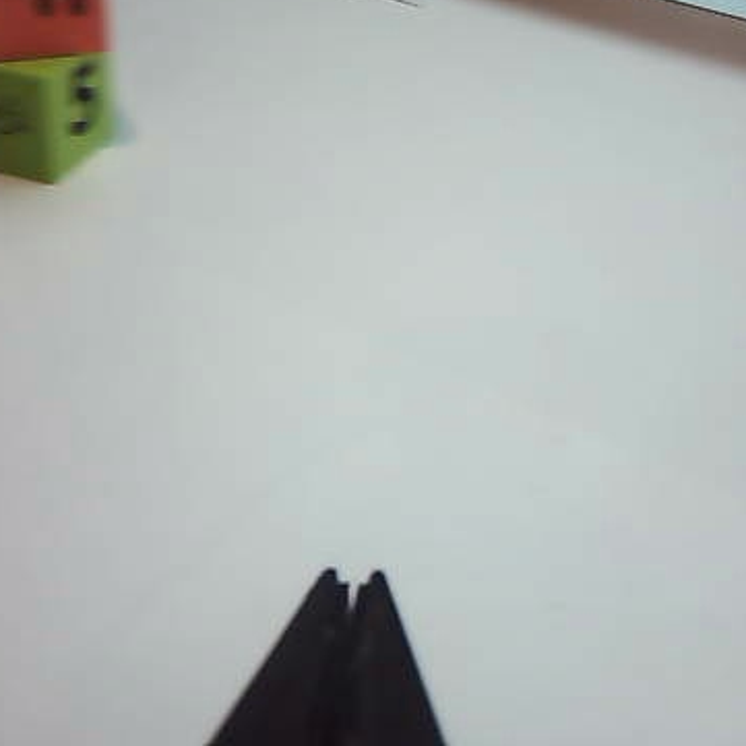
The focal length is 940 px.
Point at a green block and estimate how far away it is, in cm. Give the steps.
Pixel: (17, 116)
Edge pixels: (14, 174), (25, 60)
Apparent size = √((25 − 14)² + (174 − 60)²) = 115 px
Real size ≈ 5.0 cm
Depth = focal length × real size / apparent size = 940 × 5.0 / 115 = 40.9 cm
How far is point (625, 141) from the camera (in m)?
0.52
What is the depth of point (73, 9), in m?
0.39
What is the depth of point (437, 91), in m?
0.54
